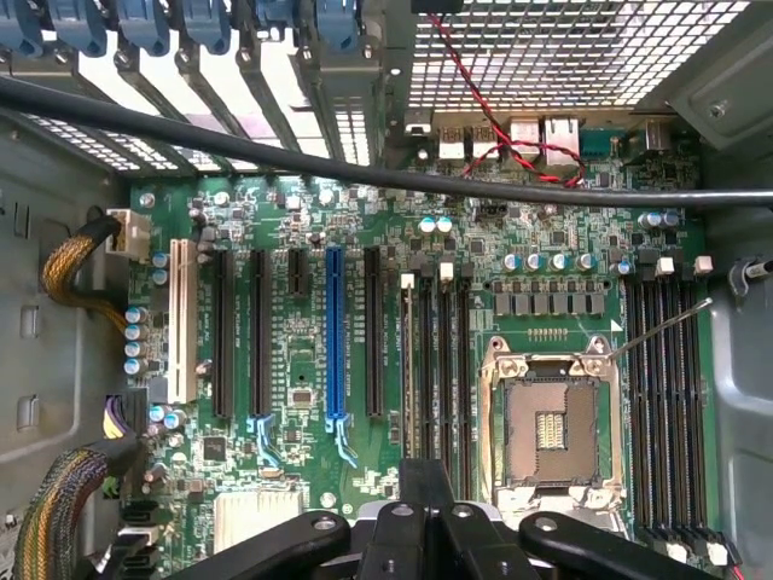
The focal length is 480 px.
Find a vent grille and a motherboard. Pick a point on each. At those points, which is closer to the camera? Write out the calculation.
Vent grille: at (559, 53), depth ≈ 18.5 cm
Motherboard: at (329, 331), depth ≈ 25.2 cm
Comparison: 18.5 < 25.2
Answer: vent grille
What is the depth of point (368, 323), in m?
0.25
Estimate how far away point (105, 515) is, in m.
0.25
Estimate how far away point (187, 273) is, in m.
0.25
